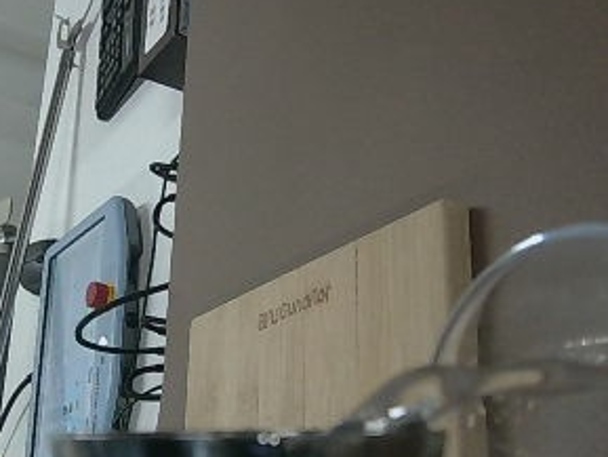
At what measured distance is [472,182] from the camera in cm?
48.0

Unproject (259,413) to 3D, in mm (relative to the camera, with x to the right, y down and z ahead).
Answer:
(-25, 105, 554)

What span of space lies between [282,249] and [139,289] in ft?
1.40

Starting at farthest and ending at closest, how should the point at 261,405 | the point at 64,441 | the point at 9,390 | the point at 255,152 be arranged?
1. the point at 9,390
2. the point at 255,152
3. the point at 261,405
4. the point at 64,441

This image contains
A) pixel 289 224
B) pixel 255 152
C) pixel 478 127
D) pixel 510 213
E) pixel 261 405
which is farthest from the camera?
pixel 255 152

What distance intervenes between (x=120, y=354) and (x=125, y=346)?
0.042 feet

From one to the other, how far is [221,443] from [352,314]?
0.39m

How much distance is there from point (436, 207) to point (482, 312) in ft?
0.18

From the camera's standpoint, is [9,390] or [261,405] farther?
[9,390]

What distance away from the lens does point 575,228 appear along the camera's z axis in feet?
1.35

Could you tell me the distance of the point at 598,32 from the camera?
0.44m

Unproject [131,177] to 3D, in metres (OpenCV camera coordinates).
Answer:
(-0.197, -0.058, 1.108)

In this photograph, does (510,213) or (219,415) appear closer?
(510,213)

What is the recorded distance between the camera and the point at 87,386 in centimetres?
100.8

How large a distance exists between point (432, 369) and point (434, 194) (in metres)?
0.10

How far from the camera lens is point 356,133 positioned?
0.57m

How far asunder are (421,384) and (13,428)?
883mm

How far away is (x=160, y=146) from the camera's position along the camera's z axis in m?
1.06

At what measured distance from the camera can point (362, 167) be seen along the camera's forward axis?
1.824 feet

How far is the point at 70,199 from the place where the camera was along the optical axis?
1.26 m

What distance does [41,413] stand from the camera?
3.631 feet

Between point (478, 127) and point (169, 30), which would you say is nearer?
point (478, 127)

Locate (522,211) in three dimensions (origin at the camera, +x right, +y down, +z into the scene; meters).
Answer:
(0.095, -0.007, 0.449)
